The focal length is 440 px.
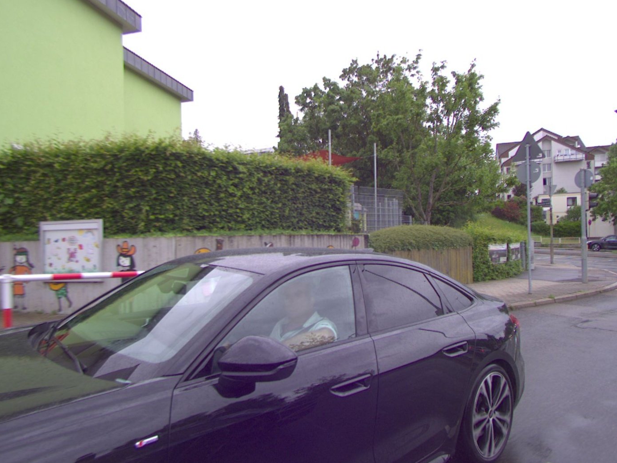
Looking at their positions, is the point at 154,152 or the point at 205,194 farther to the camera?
the point at 205,194

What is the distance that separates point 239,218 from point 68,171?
11.4ft

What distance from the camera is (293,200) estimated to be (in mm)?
10719

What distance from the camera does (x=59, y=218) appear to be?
880 centimetres

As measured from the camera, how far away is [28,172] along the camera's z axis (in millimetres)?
8953

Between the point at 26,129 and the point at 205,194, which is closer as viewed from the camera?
the point at 205,194

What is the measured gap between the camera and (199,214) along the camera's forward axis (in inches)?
354

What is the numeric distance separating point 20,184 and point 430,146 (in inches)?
944

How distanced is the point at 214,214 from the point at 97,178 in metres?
2.32

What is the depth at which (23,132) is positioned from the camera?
14.4m

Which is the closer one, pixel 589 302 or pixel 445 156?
pixel 589 302

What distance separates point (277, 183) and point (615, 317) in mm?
7267

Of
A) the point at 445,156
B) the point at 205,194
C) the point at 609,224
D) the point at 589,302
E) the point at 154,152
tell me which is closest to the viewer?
the point at 154,152

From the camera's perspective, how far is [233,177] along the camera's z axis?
9492mm

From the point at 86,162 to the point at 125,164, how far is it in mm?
851

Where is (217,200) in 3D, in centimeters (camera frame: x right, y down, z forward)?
(-191, -62, 923)

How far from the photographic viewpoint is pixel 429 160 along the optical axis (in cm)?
2388

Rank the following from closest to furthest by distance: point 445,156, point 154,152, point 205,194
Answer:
point 154,152 < point 205,194 < point 445,156

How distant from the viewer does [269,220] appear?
403 inches

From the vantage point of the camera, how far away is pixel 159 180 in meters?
8.35

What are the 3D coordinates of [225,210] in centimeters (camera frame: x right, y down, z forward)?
(-178, -42, 936)

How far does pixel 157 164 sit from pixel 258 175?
232cm

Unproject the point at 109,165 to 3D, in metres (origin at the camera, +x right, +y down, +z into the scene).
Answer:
(-3.81, -1.21, 8.40)
